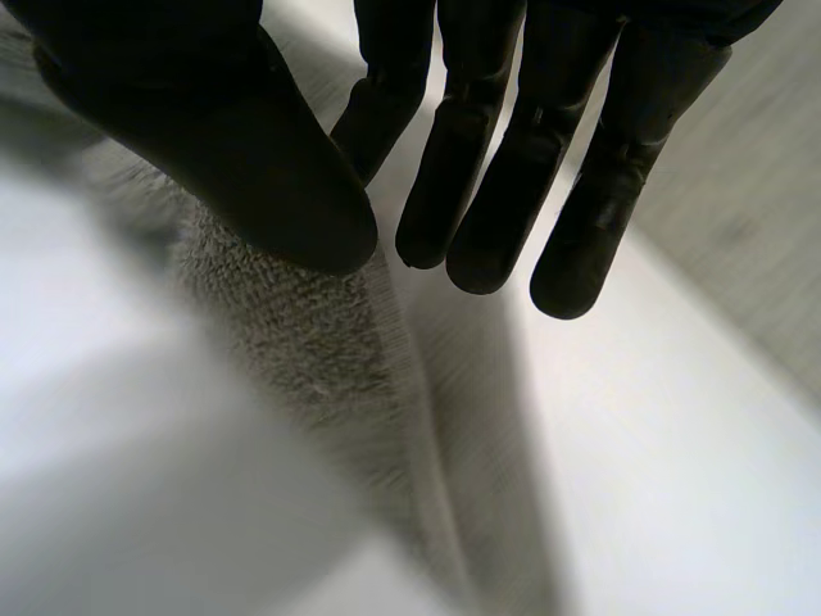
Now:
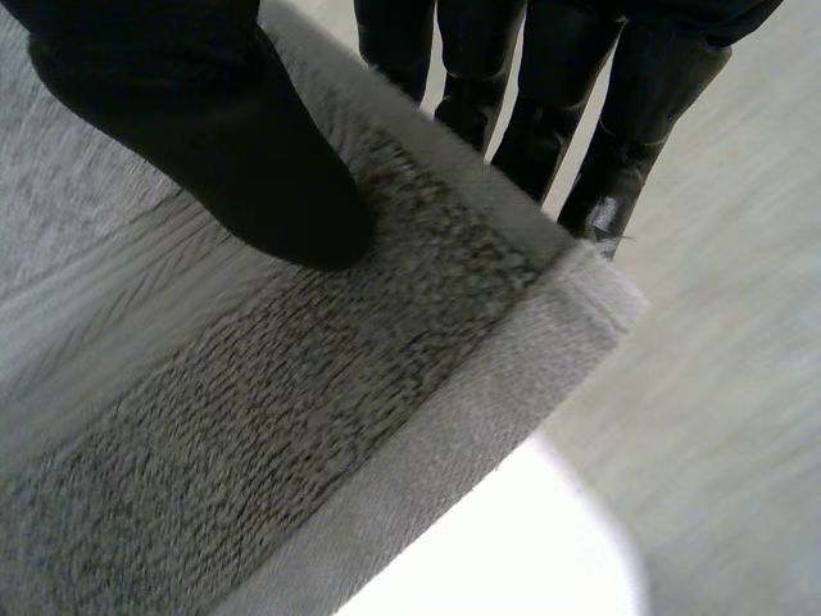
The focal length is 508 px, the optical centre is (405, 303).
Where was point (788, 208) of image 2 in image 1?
out of view
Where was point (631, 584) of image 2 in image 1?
out of view
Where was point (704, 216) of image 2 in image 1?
out of view
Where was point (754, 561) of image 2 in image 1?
out of view
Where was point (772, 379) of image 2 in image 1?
out of view
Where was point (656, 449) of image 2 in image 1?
out of view
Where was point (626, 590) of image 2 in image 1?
out of view
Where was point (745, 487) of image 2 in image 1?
out of view
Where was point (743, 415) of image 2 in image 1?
out of view
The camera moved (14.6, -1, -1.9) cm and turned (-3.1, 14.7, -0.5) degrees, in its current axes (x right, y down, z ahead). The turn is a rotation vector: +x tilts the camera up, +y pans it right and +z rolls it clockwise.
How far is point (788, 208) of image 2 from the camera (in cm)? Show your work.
In image 1: out of view, so can't triangulate
Depth by eye ~ 46.0 cm
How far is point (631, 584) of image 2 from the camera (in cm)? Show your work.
In image 1: out of view, so can't triangulate
Depth by eye ~ 49.2 cm
